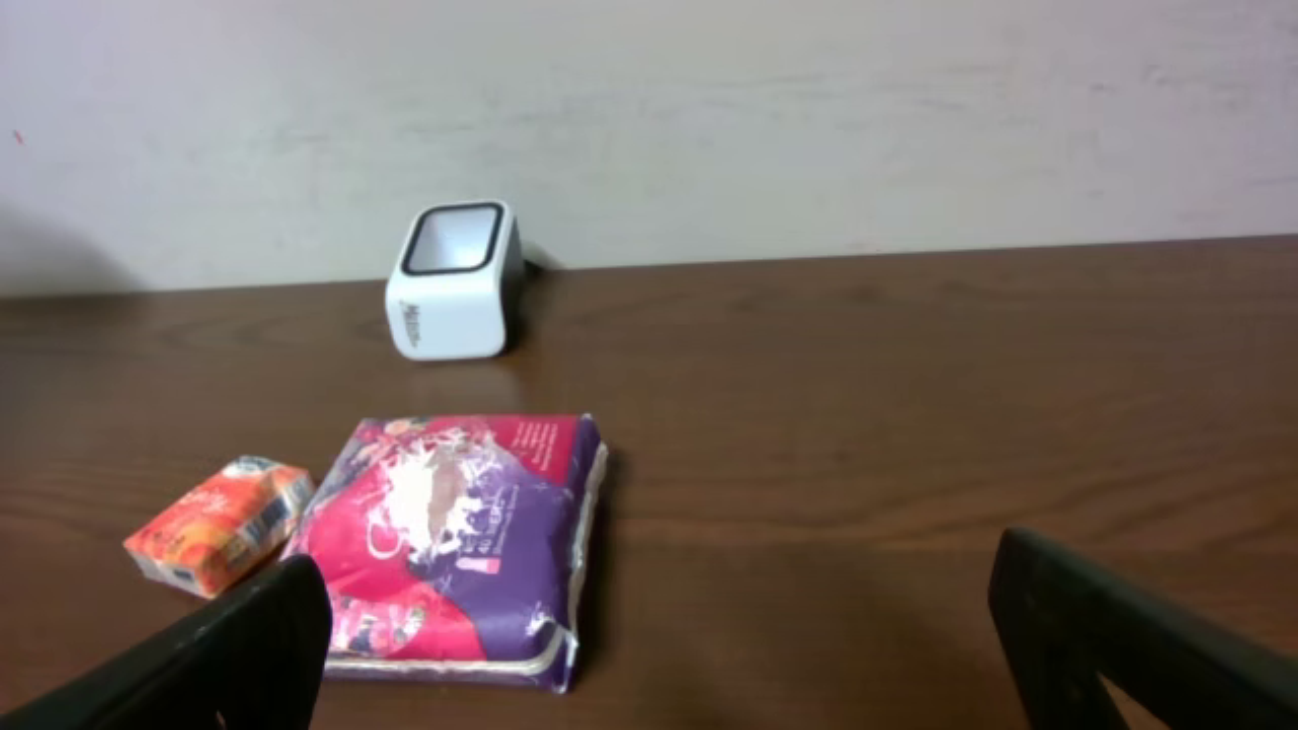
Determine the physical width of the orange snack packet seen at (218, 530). Approx. 2.0 in
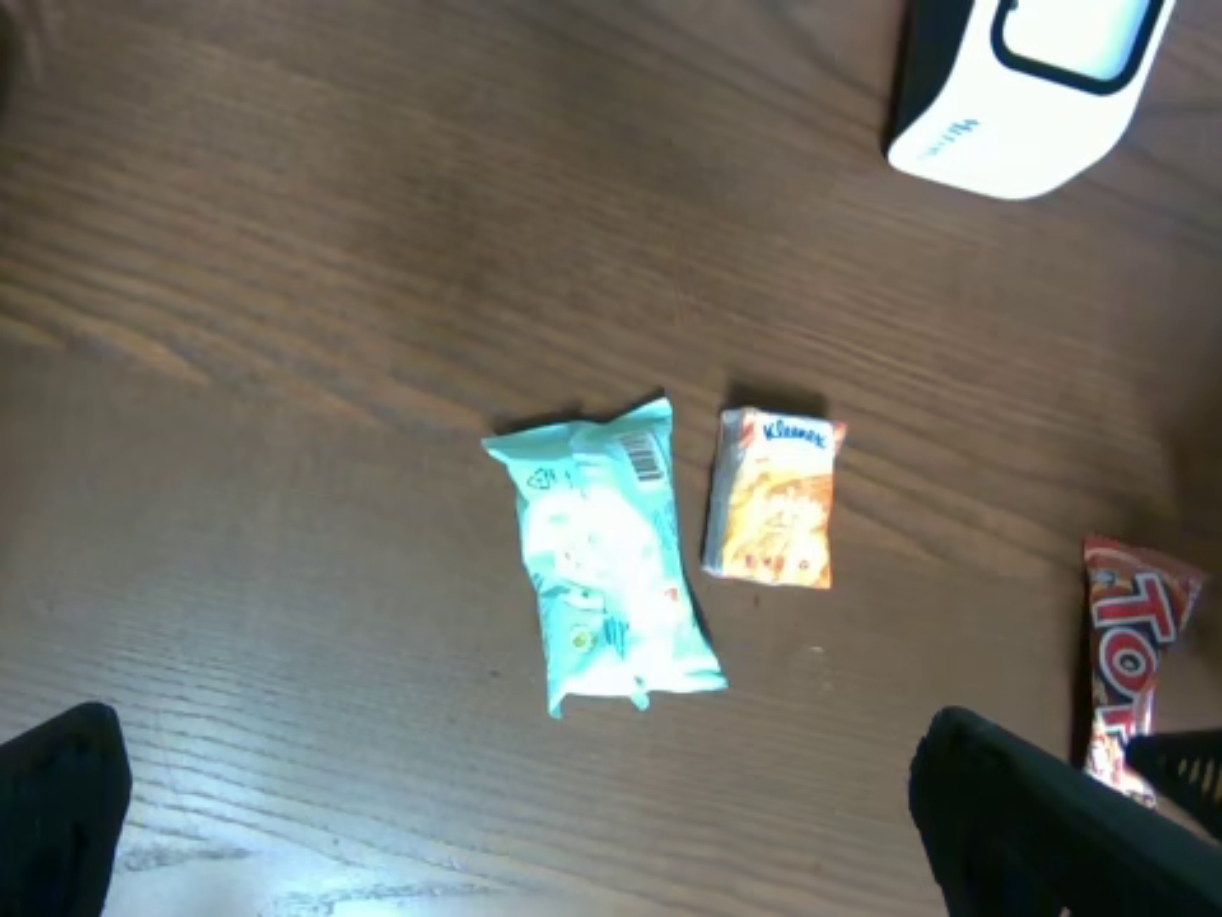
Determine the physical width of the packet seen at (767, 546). Approx. 1.9 in
